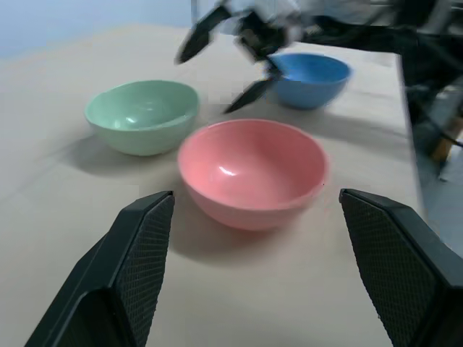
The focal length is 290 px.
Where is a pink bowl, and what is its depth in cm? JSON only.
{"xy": [249, 170], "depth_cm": 29.8}
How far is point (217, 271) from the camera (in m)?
0.215
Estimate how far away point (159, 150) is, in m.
0.316
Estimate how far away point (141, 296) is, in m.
0.067
